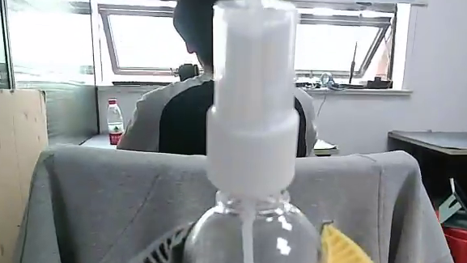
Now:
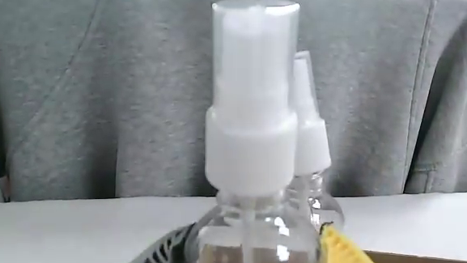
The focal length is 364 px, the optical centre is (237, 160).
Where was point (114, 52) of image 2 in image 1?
[162, 215]
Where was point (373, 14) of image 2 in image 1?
[340, 181]
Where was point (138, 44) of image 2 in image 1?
[179, 209]
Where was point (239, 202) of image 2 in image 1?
moved
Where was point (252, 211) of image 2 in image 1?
moved
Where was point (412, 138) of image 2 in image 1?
[383, 261]
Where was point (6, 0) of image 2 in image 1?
[89, 184]
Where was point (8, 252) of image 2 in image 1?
out of view
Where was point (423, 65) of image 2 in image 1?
[382, 210]
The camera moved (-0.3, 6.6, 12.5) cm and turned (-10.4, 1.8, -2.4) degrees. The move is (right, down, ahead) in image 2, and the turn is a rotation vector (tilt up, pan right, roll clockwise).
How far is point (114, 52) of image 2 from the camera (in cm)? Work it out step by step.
Match in image 1: (162, 215)
Lens distortion: small
With the camera's turn undone = (162, 215) rotated by (10.4, -1.8, 2.4) degrees = (150, 145)
Parallax in y = 145 - 52 = 93 px
Pixels from centre = 145 - 160 = -15 px
Depth = (focal length * move down - pixels from centre * move ahead) / parallax = (364 * 6.6 - (-15) * 12.5) / 93 = (2402.4 - (-187.5)) / 93 = 2589.9 / 93 = 27.8 cm
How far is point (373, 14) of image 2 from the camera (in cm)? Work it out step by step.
Match in image 1: (340, 181)
Lens distortion: small
With the camera's turn undone = (340, 181) rotated by (10.4, -1.8, 2.4) degrees = (329, 119)
Parallax in y = 119 - 14 = 105 px
Pixels from centre = 119 - 160 = -41 px
Depth = (focal length * move down - pixels from centre * move ahead) / parallax = (364 * 6.6 - (-41) * 12.5) / 105 = (2402.4 - (-512.5)) / 105 = 2914.9 / 105 = 27.8 cm
